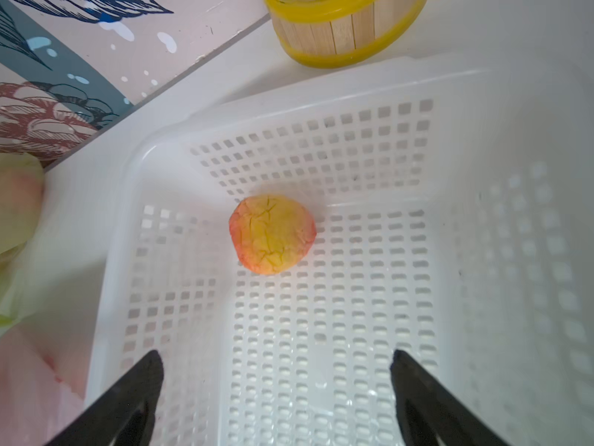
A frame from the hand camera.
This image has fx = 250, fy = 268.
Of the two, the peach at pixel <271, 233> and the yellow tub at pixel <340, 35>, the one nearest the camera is the peach.
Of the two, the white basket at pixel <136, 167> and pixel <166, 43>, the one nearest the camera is the white basket at pixel <136, 167>.
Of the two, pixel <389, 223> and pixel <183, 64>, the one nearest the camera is pixel <389, 223>.
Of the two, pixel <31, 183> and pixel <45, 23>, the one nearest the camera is pixel <45, 23>.
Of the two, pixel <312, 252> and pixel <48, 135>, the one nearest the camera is pixel <312, 252>.
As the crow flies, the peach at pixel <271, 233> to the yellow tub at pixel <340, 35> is 17.7 centimetres.
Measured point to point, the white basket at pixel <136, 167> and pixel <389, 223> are 20.7 centimetres apart.
